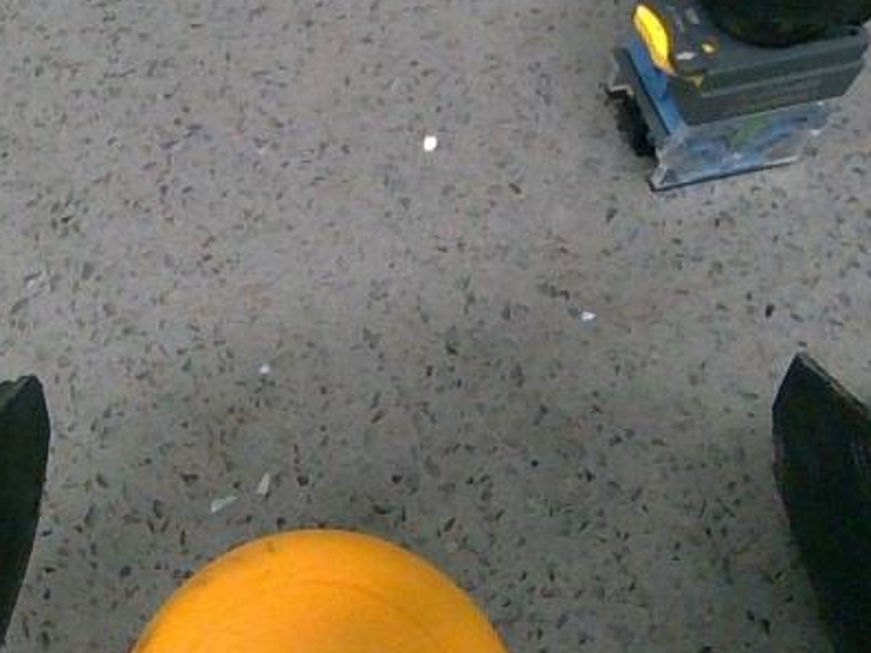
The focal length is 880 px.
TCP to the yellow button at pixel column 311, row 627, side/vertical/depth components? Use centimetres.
1.1 cm to the left / 0.6 cm down / 2.9 cm back.
